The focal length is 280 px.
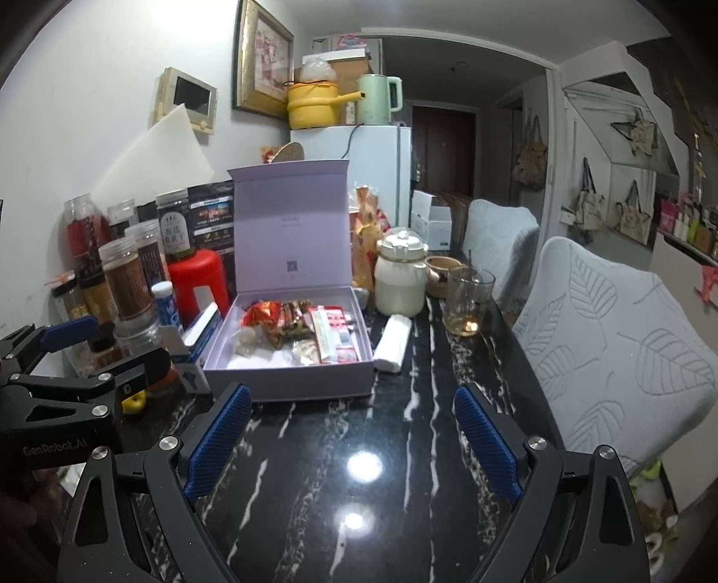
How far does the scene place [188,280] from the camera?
37.8 cm

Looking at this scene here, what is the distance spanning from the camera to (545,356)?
40.6 cm

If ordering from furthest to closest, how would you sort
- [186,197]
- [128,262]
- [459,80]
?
[459,80] > [186,197] > [128,262]

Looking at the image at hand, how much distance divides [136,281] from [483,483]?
483 mm

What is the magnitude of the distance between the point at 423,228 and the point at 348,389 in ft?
2.36

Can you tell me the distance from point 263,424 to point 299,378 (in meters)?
0.07

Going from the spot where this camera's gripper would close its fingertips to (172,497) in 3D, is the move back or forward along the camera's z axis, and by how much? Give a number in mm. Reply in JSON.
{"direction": "back", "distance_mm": 80}

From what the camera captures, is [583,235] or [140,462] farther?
[583,235]

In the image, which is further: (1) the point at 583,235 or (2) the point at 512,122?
(2) the point at 512,122

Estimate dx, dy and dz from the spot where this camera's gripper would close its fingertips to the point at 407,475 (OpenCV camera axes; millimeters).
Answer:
(56, 142, 119)

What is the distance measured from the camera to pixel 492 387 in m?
0.36

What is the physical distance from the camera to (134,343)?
0.28 meters

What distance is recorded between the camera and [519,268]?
22.48 inches

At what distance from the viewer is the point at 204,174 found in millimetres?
597

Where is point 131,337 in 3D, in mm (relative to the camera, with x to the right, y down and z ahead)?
(-293, 42, 278)

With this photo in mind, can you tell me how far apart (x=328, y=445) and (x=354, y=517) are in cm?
9.4

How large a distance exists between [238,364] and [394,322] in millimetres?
269

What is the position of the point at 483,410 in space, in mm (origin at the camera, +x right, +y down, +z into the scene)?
(51, 41, 95)

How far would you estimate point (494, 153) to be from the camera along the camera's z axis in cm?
275.3

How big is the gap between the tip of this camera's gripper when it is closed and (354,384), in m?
0.22

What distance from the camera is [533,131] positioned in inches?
62.27

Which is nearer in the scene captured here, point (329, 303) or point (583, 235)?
point (329, 303)

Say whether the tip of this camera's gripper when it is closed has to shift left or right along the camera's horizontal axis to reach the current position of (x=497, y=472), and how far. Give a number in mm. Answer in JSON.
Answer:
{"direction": "right", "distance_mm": 48}

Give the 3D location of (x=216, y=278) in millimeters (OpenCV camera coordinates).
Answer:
(-226, -46, 416)

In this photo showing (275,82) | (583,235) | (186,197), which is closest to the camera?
(186,197)

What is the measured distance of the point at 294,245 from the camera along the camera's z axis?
497 millimetres

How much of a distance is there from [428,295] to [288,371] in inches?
15.72
